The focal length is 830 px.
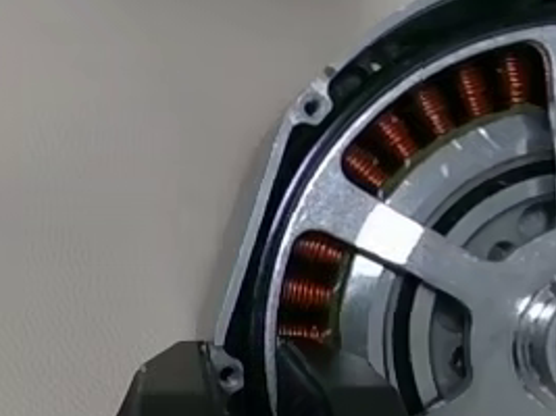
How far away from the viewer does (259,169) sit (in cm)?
12.2

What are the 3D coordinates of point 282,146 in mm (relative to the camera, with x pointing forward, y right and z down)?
(105, 0, -8)

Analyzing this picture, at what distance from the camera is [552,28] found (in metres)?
0.11

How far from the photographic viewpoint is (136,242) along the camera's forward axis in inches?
4.48

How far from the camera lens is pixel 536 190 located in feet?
0.36

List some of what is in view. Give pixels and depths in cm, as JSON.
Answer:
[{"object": "round shallow motor housing", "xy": [552, 342], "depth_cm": 10.2}]

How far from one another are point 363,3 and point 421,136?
0.03 meters

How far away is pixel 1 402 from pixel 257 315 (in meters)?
0.04

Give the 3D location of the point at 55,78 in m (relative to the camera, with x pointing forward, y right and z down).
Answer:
(0.113, -0.031, -0.018)

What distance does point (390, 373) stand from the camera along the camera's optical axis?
104 mm

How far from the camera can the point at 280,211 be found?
0.10 m

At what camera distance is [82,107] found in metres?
0.11

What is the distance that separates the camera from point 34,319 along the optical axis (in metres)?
0.11

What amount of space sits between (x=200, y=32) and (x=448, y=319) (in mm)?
54

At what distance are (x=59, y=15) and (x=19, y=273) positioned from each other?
0.121 feet
